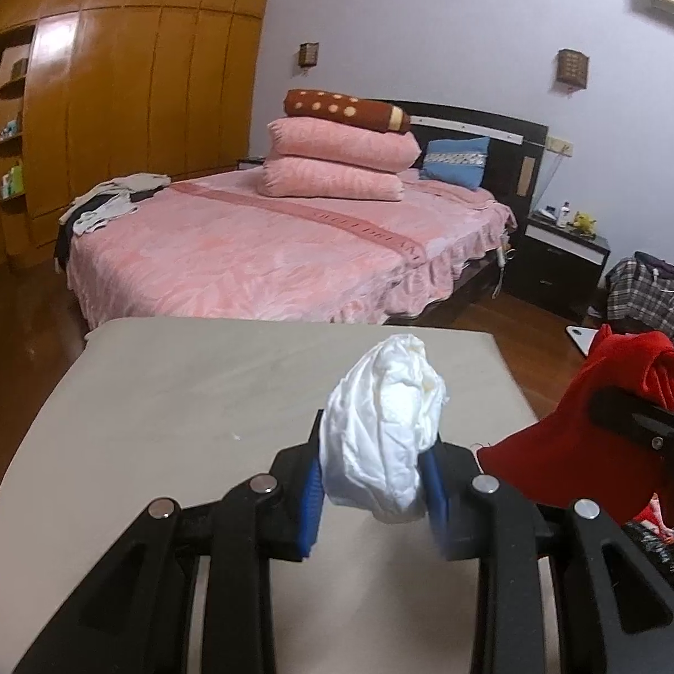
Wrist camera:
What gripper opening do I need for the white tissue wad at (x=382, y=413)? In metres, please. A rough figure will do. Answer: 0.03
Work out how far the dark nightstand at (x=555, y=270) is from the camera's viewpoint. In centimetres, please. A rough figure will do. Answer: 166
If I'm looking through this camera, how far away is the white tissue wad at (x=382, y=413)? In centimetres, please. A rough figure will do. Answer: 9
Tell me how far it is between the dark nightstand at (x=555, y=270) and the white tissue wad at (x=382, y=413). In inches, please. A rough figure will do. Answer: 75
